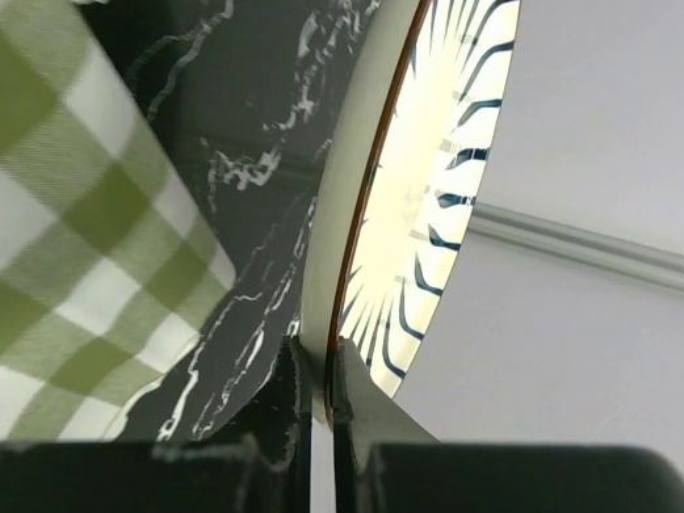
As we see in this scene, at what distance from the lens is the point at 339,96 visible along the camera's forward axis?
0.35 metres

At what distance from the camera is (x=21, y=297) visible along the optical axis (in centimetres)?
15.1

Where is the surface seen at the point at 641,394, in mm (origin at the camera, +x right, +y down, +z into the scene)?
(286, 132, 488)

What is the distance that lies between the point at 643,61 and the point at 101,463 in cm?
43.6

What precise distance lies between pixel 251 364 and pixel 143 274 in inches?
6.76

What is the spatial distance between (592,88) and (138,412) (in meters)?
0.39

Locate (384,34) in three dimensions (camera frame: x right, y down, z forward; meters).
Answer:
(0.009, -0.047, 0.112)

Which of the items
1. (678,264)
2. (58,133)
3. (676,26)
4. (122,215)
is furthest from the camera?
(678,264)

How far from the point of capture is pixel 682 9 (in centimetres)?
33.4

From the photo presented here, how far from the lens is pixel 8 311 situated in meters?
0.15

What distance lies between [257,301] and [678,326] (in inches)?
17.07

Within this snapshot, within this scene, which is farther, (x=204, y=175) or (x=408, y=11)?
(x=204, y=175)

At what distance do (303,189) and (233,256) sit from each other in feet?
0.27

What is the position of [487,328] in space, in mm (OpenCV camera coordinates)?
(152, 76, 540)

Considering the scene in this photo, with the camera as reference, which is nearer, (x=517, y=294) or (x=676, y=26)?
(x=676, y=26)

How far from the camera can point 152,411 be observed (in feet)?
0.82

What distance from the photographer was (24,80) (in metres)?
0.12

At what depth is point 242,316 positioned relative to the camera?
31.4cm

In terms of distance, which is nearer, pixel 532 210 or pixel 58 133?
pixel 58 133

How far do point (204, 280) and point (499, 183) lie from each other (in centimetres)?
40.8

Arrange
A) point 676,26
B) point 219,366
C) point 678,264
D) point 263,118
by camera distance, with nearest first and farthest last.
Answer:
point 263,118 < point 219,366 < point 676,26 < point 678,264

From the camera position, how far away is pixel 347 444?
74 mm

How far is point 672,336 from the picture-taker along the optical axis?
51.0 centimetres
